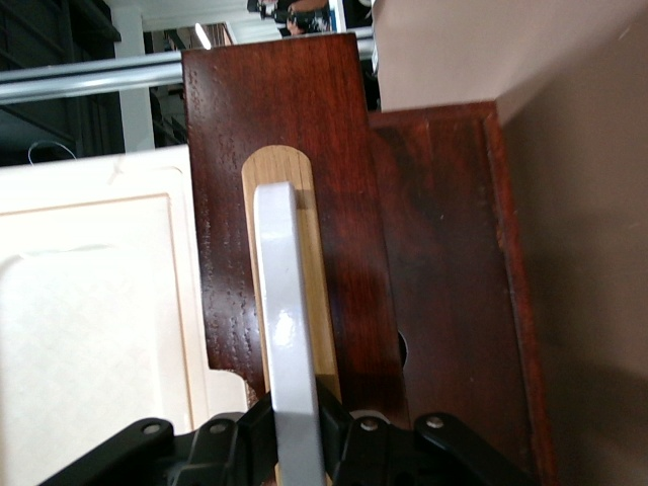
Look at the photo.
Depth of pixel <481, 380> from the viewer? Answer in millimeters. Number only. 277
Roughly how much farther back than pixel <273, 344> is pixel <94, 191>? Answer in millimeters. Number only. 162
how far is it pixel <94, 191> to pixel <506, 376>
Answer in millimeters. Number only. 327
What's the distance from my viewpoint to pixel <587, 421>? Answer in millimeters. Number only. 223
Report the point-to-point distance between pixel <481, 380> and pixel <587, 421>. Answer in millimeters. Number only. 67
From where the camera stands, is pixel <598, 427> or pixel <506, 376> closer? pixel <598, 427>
Checking: how far is pixel <464, 239> from my camera right now? Answer in millimeters. Number only. 280
